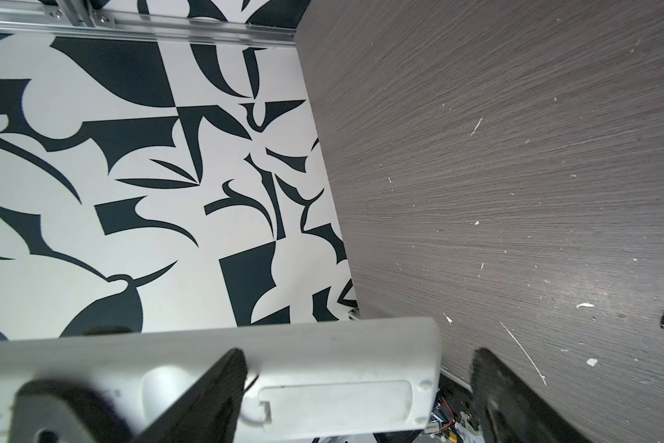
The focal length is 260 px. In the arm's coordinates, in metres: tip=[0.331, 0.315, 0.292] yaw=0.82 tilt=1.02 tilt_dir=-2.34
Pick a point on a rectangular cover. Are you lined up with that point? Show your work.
Rectangular cover: at (333, 401)
Going straight down, the gripper lands at: (413, 326)
Offset right in the image ≈ -0.004 m
Offset up in the image ≈ -0.022 m
Image right, in the arm's axes = (cos(yaw), sin(yaw)) = (cos(0.82), sin(0.82)) = (0.682, 0.731)
Image up, in the arm's axes = (-sin(yaw), cos(yaw)) = (-0.731, 0.682)
Move = offset right · image right + offset up · image up = -0.004 · (0.682, 0.731) + (-0.022) · (-0.731, 0.682) = (0.013, -0.018) m
Goal = tip + move = (0.331, 0.315) + (0.013, -0.018) = (0.344, 0.297) m
Length of the move = √(0.013² + (-0.018)²) = 0.022 m
Lined up (within 0.02 m)? 0.022 ≥ 0.02, so no
